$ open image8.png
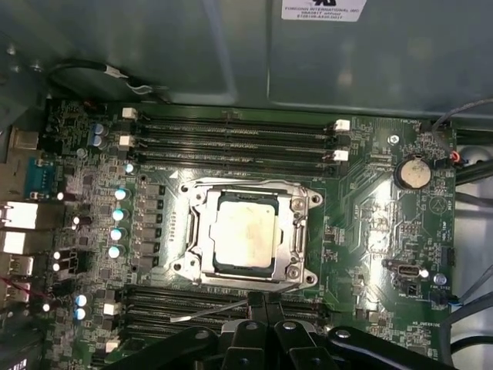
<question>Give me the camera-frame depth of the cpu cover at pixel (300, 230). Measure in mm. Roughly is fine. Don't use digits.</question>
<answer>Two hundred nine millimetres</answer>
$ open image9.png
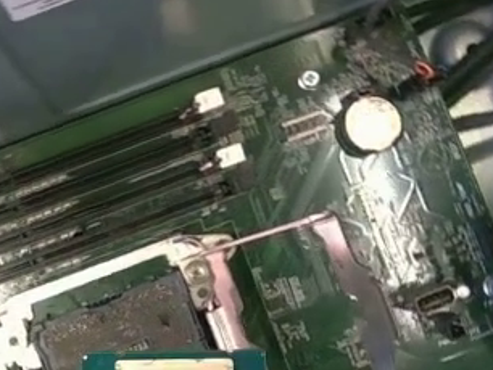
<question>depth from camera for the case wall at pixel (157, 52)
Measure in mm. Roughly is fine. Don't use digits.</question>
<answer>Two hundred one millimetres</answer>
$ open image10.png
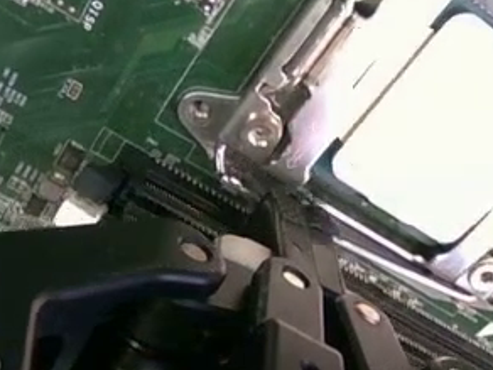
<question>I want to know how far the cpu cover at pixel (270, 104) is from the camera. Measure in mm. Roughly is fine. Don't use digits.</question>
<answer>One hundred forty-four millimetres</answer>
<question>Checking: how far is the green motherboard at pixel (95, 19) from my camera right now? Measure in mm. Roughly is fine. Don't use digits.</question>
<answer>One hundred forty millimetres</answer>
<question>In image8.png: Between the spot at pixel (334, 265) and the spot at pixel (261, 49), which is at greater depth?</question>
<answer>The spot at pixel (334, 265)</answer>
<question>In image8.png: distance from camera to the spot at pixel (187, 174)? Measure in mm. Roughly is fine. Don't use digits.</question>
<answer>Two hundred twenty-four millimetres</answer>
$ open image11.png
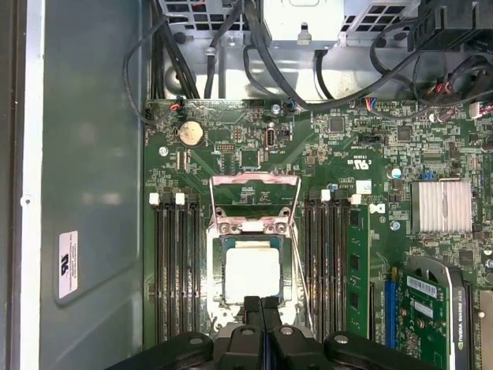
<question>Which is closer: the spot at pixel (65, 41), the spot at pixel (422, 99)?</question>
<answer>The spot at pixel (65, 41)</answer>
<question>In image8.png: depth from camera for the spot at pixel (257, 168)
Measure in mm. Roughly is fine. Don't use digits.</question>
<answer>Two hundred seventeen millimetres</answer>
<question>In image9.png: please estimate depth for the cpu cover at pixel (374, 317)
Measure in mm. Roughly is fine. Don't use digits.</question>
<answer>Two hundred forty-two millimetres</answer>
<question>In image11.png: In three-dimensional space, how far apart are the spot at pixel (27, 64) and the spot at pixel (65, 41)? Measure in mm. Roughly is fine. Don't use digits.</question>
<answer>Thirty-five millimetres</answer>
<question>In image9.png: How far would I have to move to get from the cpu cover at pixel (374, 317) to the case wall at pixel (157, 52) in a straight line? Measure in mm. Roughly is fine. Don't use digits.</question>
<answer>One hundred twenty-four millimetres</answer>
